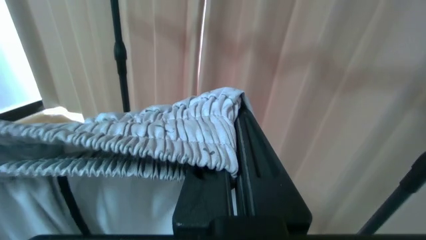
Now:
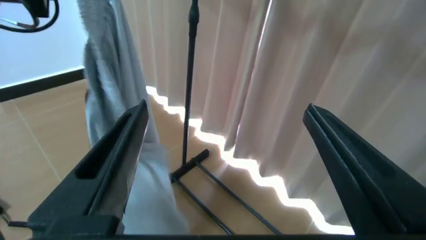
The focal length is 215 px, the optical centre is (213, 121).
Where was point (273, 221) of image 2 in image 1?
out of view
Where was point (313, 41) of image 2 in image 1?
[250, 65]
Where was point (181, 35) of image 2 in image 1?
[116, 66]
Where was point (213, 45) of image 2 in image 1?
[152, 74]
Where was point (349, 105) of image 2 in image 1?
[294, 122]
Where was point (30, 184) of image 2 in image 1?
out of view
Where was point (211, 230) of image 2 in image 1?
out of view
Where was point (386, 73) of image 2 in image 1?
[320, 91]
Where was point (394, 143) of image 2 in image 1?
[339, 154]
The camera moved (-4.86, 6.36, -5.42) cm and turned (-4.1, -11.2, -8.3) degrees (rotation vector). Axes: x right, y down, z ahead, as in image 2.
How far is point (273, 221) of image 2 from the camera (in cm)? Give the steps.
Same point in image 1: out of view, so can't triangulate
Estimated depth ≈ 103.2 cm
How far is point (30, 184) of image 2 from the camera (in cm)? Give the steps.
Same point in image 1: out of view, so can't triangulate
Estimated depth ≈ 109.2 cm
